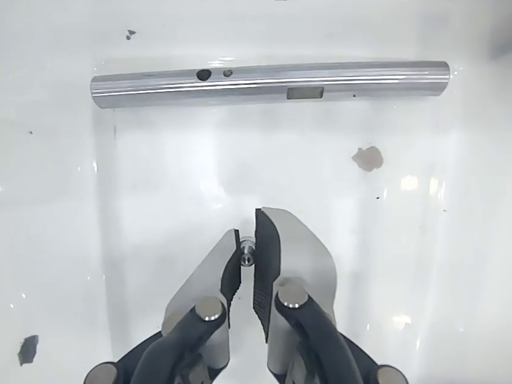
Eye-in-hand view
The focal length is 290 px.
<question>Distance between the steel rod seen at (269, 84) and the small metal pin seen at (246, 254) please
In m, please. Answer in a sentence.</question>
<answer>As the crow flies, the steel rod seen at (269, 84) to the small metal pin seen at (246, 254) is 0.08 m.</answer>
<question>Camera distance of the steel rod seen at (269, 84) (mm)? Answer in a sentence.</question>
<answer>Seen from the camera, the steel rod seen at (269, 84) lies at a depth of 131 mm.</answer>
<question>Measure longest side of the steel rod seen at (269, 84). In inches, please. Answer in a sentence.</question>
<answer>The length of the steel rod seen at (269, 84) is about 7 in.</answer>
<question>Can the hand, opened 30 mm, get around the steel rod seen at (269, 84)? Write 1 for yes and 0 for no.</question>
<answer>1</answer>
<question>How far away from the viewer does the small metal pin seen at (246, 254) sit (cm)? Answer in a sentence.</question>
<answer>The small metal pin seen at (246, 254) appears at a camera distance of 12 cm.</answer>
